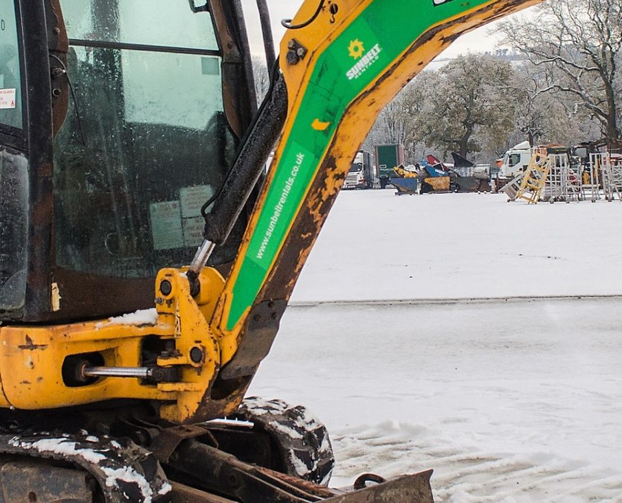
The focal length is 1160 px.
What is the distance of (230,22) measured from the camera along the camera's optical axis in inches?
203

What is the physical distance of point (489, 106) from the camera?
200 ft

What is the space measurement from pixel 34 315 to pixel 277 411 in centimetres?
144

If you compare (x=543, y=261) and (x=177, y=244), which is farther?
(x=543, y=261)

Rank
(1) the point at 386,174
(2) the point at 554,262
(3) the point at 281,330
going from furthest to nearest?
(1) the point at 386,174, (2) the point at 554,262, (3) the point at 281,330

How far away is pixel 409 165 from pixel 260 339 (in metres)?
60.1

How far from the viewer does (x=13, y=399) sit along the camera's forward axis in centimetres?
434

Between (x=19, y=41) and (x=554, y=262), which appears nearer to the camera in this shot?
(x=19, y=41)

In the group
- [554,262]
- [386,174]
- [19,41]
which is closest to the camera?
[19,41]

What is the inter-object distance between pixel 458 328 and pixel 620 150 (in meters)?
49.5

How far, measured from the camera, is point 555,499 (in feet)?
16.6

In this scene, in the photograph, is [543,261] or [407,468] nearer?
[407,468]

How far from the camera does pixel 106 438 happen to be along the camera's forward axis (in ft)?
14.6

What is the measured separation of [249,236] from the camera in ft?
14.5

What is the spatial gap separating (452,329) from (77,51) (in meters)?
6.75

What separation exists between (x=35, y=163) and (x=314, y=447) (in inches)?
72.6

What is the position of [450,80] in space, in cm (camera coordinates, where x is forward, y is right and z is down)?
(6143, 742, -913)

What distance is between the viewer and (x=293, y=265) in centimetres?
441

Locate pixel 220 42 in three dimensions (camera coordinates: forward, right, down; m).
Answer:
(5.11, -0.40, -0.93)

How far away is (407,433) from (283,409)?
133 centimetres

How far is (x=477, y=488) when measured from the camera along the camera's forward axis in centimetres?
529

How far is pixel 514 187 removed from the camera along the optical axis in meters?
39.7

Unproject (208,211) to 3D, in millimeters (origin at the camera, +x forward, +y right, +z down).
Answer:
(4651, -410, -159)
